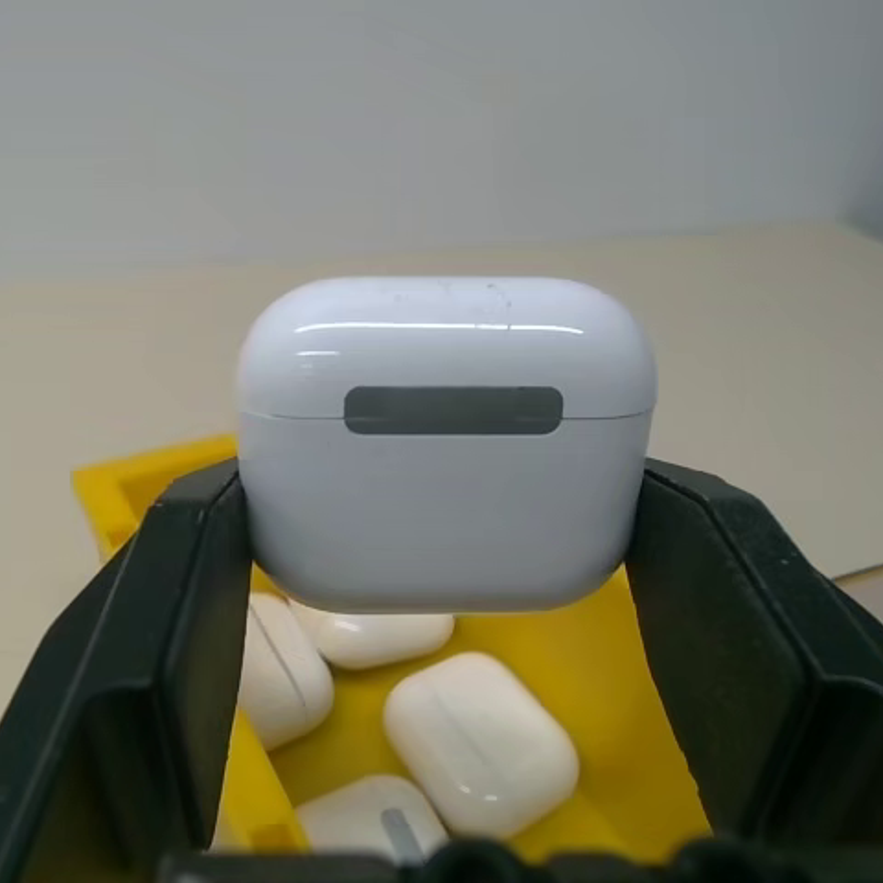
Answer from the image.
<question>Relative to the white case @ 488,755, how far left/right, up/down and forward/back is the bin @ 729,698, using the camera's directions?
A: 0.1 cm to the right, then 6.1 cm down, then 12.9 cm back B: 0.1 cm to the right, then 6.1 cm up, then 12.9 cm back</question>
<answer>B: 0.1 cm to the right, then 6.1 cm up, then 12.9 cm back</answer>
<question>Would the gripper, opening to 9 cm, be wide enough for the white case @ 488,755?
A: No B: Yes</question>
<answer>B: Yes</answer>
